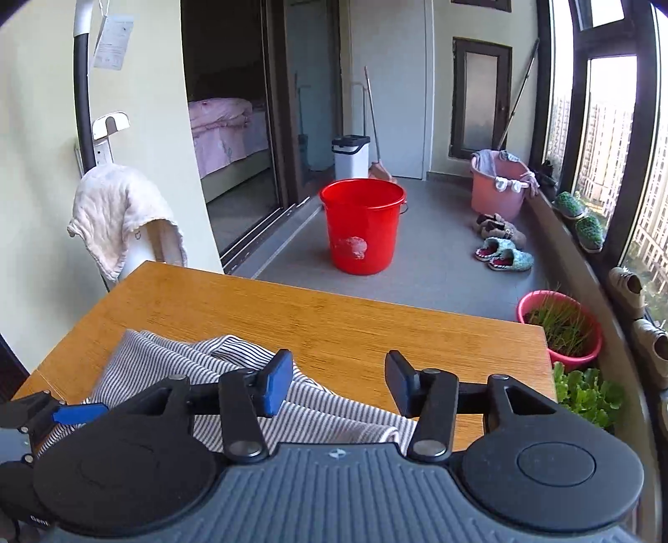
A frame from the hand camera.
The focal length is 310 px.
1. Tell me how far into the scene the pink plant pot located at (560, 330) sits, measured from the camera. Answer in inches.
33.0 inches
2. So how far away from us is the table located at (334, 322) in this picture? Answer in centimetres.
33.4 centimetres
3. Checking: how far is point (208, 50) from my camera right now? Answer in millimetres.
1301 millimetres
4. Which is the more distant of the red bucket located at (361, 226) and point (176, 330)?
The red bucket located at (361, 226)
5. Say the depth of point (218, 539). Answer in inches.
1.3 inches
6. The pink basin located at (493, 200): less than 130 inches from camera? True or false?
True
